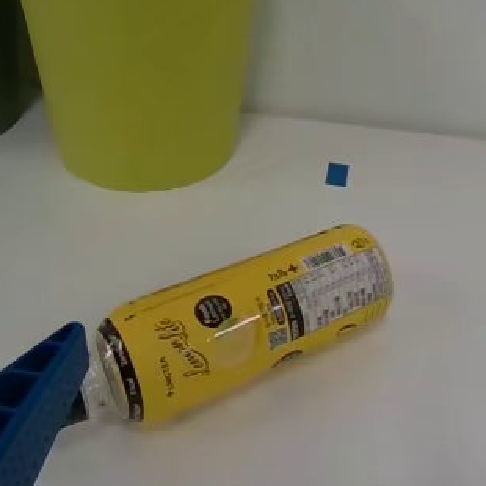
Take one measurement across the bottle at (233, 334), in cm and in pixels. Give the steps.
Physical size ≈ 6.2 cm
Opposite edges: (210, 273), (250, 380)
Size in the image = sqrt((250 - 210)^2 + (380 - 273)^2) = 114 px
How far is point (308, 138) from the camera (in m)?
0.61
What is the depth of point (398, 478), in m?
0.31
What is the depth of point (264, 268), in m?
0.35
